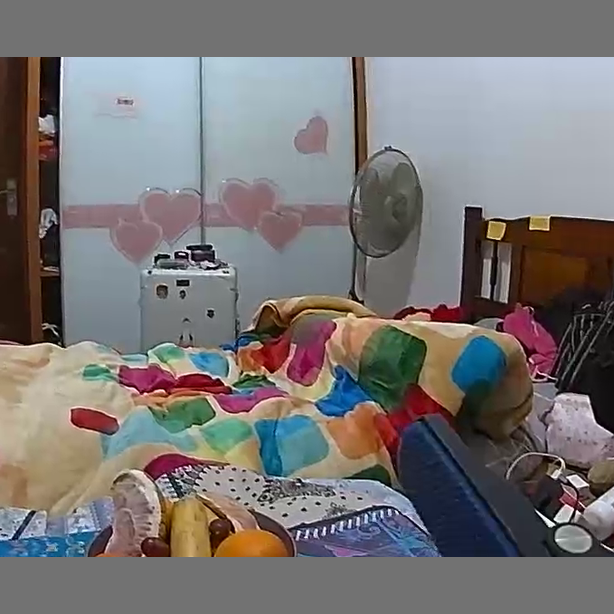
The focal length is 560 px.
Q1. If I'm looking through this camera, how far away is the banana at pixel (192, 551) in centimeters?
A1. 43cm.

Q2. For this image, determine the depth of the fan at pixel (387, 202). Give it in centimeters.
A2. 212cm.

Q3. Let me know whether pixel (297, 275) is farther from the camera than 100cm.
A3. Yes.

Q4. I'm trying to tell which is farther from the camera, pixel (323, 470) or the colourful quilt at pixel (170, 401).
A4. The colourful quilt at pixel (170, 401).

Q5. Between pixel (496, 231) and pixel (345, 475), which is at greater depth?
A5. Pixel (496, 231).

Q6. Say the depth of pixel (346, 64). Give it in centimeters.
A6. 251cm.

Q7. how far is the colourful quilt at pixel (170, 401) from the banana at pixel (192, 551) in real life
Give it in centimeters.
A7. 62cm.

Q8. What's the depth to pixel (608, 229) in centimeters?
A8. 143cm.

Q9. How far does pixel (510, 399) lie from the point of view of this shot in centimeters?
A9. 99cm.

